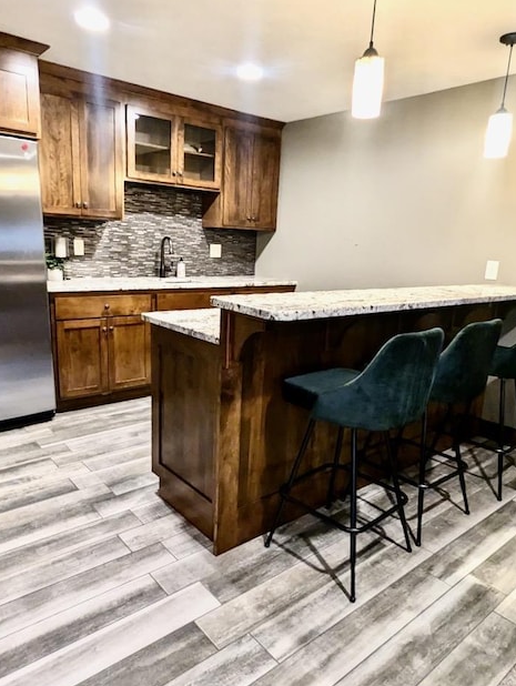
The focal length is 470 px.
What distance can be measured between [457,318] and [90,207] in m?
2.71

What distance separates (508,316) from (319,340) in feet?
5.82

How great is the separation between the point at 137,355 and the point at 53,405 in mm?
724

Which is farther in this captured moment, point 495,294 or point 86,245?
point 86,245

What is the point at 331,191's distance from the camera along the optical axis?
4.22 metres

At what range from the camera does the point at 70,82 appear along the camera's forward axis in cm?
330

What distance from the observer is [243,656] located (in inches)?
60.3

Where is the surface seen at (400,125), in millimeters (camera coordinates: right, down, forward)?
(1094, -1673, 3652)

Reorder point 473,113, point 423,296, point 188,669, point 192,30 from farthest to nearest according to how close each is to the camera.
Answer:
1. point 473,113
2. point 192,30
3. point 423,296
4. point 188,669

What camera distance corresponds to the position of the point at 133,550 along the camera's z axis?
2.02m

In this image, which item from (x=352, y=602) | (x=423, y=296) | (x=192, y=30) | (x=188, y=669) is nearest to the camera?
(x=188, y=669)

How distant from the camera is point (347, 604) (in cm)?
176

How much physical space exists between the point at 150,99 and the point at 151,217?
0.95 m

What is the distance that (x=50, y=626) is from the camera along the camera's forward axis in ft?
5.31

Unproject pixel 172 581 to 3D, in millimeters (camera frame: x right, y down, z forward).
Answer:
(-335, 930, 1845)

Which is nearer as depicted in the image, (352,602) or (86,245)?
(352,602)

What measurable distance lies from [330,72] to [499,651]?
10.7 feet

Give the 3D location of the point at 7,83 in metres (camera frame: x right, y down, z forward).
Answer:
(-1.50, -1.54, 2.81)

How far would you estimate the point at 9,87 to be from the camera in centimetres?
282

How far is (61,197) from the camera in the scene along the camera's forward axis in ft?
11.2

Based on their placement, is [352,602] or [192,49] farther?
[192,49]

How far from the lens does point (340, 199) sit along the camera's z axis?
4.16 metres

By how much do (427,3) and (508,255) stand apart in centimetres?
163
